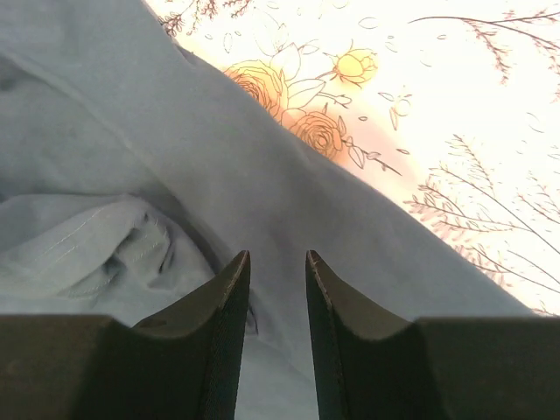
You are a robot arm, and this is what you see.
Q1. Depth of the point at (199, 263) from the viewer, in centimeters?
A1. 17.0 cm.

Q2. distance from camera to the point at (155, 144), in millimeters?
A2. 192 mm.

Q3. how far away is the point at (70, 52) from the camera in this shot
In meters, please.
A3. 0.197 m.

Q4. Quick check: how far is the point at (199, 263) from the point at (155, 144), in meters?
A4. 0.073 m.

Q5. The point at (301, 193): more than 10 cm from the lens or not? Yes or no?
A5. Yes.

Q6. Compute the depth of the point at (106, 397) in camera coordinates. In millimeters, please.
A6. 35 mm.

